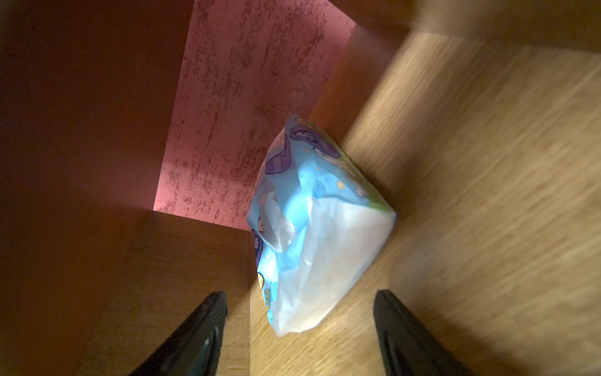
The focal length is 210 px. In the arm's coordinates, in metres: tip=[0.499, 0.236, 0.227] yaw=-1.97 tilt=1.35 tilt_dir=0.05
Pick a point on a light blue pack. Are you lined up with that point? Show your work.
Light blue pack: pixel (312, 221)
Where the gripper would land if it went straight down: (369, 310)
Gap right in the picture ≈ 0.019 m (measured in the arm's xy plane; from this camera angle, the point appears left of the landing spot)
Gap up in the picture ≈ 0.031 m
Picture right, in the arm's axes = (cos(yaw), sin(yaw)) = (cos(-1.97), sin(-1.97)) = (-0.389, -0.921)
Picture up, in the arm's axes = (-sin(yaw), cos(yaw)) = (0.921, -0.389)
Move = gap right × picture right + gap up × picture up = 0.019 × (-0.389, -0.921) + 0.031 × (0.921, -0.389) = (0.021, -0.030) m
Goal = tip + move = (0.499, 0.236) + (0.021, -0.030) = (0.520, 0.206) m
Length of the move = √(0.021² + (-0.030)²) = 0.037 m
Lined up (within 0.02 m)? 0.037 ≥ 0.02, so no
